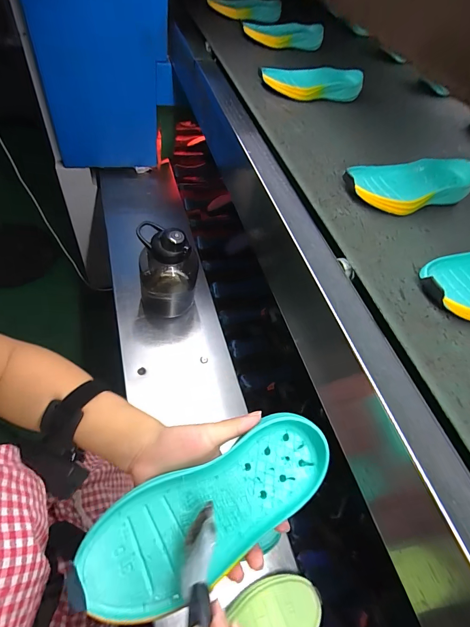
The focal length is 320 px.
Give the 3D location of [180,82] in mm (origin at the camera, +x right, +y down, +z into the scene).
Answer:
(-160, -672, 911)

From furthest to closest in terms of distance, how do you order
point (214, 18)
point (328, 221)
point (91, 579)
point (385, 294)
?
1. point (214, 18)
2. point (328, 221)
3. point (385, 294)
4. point (91, 579)

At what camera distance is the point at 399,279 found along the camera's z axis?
1.230ft

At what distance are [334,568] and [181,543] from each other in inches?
20.51

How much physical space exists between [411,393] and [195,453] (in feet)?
0.643

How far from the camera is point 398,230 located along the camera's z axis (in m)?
0.432

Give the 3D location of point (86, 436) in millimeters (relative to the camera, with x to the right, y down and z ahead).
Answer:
(-141, 116, 300)

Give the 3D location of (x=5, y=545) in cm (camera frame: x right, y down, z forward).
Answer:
(-15.1, 15.2, 21.0)

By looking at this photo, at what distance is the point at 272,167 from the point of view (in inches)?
17.84

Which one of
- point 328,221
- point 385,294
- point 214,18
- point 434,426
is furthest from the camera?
point 214,18

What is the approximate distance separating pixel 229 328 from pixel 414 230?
0.521 meters

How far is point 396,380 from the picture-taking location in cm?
28.9

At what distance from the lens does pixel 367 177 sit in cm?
45.5

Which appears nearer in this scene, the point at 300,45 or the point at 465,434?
the point at 465,434

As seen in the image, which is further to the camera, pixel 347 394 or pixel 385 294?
pixel 347 394

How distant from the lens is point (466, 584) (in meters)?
0.508

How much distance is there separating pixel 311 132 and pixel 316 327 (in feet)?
1.407

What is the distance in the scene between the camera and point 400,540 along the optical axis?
571 millimetres

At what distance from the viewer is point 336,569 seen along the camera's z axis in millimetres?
619

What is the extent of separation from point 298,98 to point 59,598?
31.58 inches

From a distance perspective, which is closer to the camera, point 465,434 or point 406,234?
point 465,434

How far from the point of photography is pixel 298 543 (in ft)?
2.260

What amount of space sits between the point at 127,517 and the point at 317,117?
65.0 cm
